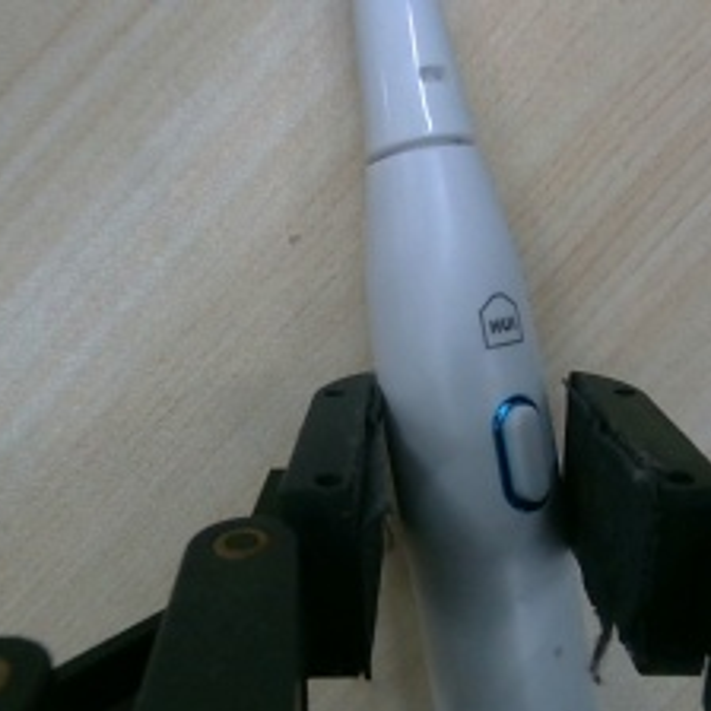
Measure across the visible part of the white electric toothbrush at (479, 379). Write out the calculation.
Physical size ≈ 2.0 cm
Endpoints: (384, 396), (540, 369)
Apparent size = √((540 − 384)² + (396 − 369)²) = 158 px
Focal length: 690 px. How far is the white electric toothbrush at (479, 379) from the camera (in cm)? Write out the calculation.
Distance = focal length × physical size ÷ apparent size = 690 × 2.0 ÷ 158 = 8.7 cm
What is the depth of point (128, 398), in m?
0.109
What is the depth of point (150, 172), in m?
0.106
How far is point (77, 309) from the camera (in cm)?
10.7
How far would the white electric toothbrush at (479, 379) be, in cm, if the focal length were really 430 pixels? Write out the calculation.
Distance = focal length × physical size ÷ apparent size = 430 × 2.0 ÷ 158 = 5.4 cm
